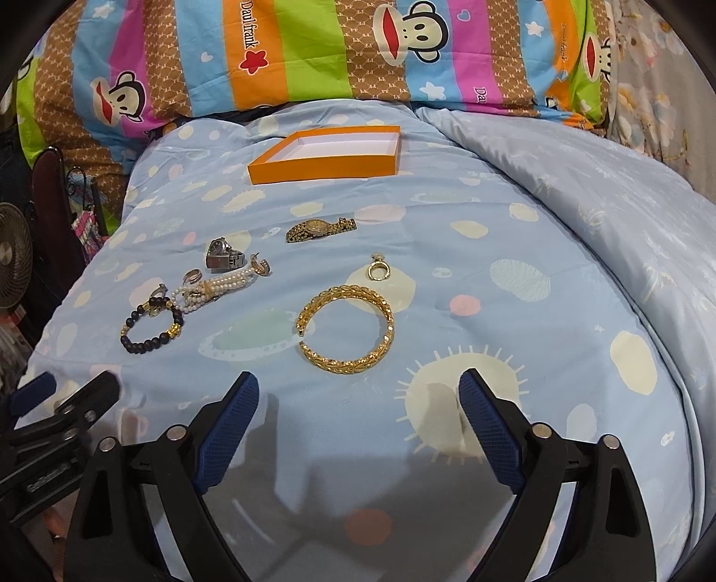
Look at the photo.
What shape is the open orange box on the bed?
The open orange box is rectangular.
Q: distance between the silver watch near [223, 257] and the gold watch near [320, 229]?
8.7 cm
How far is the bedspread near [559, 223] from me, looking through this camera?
23.2 cm
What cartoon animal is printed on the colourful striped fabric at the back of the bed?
A cartoon monkey is printed on the striped fabric.
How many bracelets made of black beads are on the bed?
There is one bracelet made of black beads.
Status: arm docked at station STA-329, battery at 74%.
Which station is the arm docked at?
The arm is docked at station STA-329.
